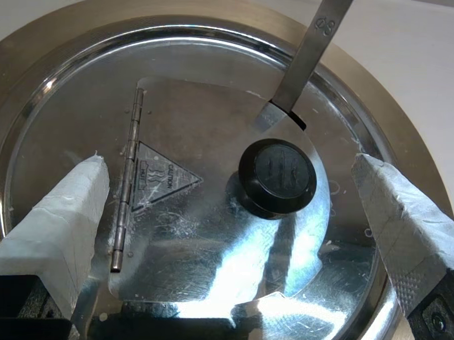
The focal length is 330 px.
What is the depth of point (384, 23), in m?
0.274
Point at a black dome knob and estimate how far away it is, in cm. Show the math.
Pixel: (277, 173)
Edge pixels: (269, 139), (285, 213)
Size in the image = √((285 - 269)² + (213 - 139)²) = 76 px
Actual size ≈ 4.2 cm
Distance = focal length · actual size / size in the image = 330 · 4.2 / 76 = 18.2 cm
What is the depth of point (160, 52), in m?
0.215
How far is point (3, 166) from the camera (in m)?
0.163
